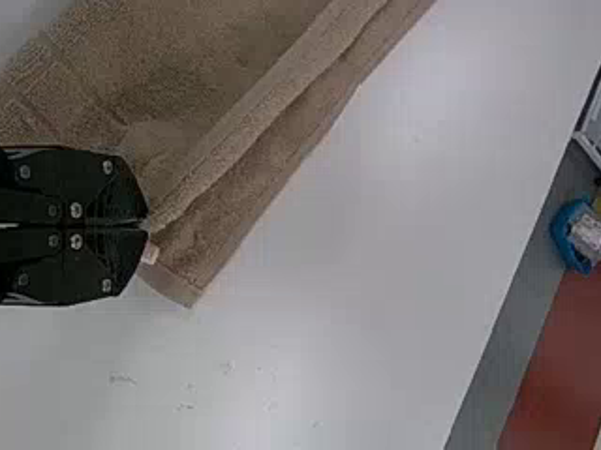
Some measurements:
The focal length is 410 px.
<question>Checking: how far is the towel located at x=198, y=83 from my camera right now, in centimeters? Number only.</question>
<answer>25.4</answer>
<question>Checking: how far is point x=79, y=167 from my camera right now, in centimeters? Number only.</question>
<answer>15.4</answer>
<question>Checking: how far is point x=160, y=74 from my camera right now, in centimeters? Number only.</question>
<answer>24.4</answer>
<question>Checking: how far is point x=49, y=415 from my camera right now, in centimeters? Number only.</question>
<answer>23.1</answer>
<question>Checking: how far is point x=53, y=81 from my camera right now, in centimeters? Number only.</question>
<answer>21.5</answer>
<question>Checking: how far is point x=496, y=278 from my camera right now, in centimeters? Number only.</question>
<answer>42.6</answer>
